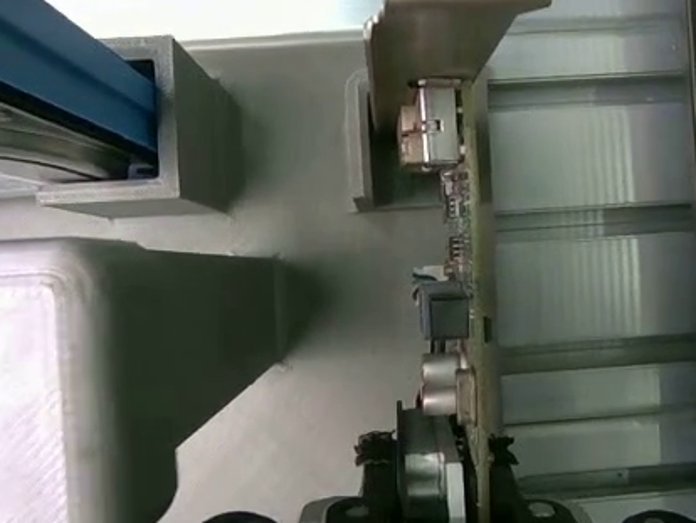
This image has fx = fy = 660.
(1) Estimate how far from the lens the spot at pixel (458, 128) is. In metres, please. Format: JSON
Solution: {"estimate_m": 0.121}
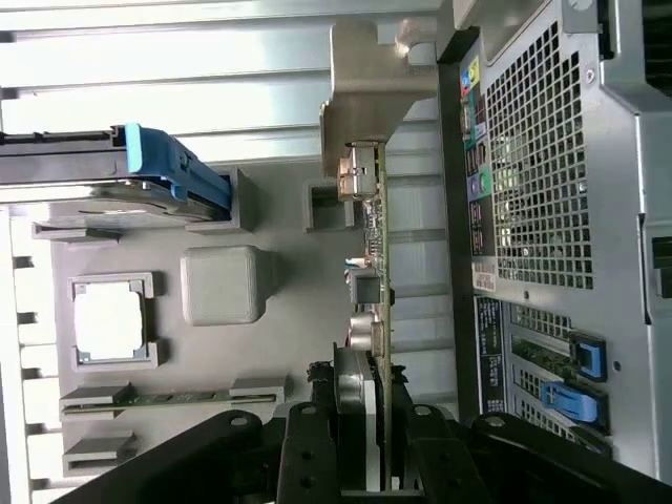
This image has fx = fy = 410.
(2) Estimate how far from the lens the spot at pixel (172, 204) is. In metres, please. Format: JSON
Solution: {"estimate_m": 0.183}
